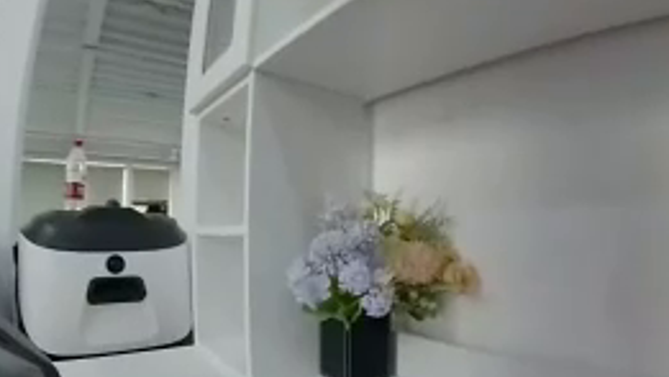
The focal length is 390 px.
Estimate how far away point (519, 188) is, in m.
0.506
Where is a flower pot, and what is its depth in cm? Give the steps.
Location: (360, 355)
Opposite edges: (321, 353), (393, 353)
Size in pixels = 393 − 321 = 72 px
True size ≈ 11.6 cm
Distance = focal length × true size / size in pixels = 390 × 11.6 / 72 = 62.8 cm
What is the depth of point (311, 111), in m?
0.624
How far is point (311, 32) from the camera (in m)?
0.451
